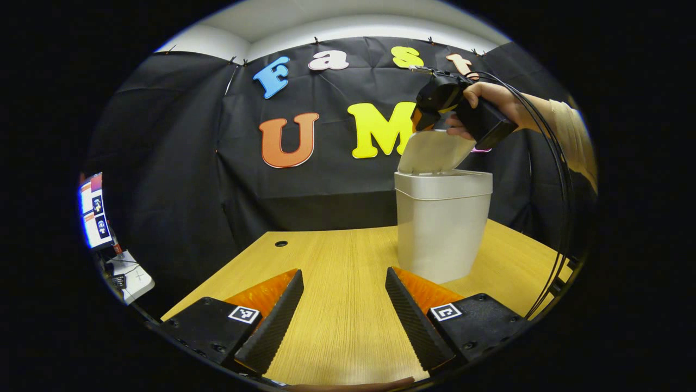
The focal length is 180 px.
Depth of pixel 406,117 from the viewer? 0.662 m
Depth of pixel 243,158 from the viewer? 0.699 m
Depth of the wooden table at 326,305 from the viewer? 0.291 m
Depth of pixel 224,220 from the viewer? 0.716 m
Depth of pixel 229,289 from the viewer? 0.305 m
Depth of pixel 271,188 from the viewer? 0.724 m
Is pixel 397,100 more in the foreground than pixel 240,239? Return a boolean. True
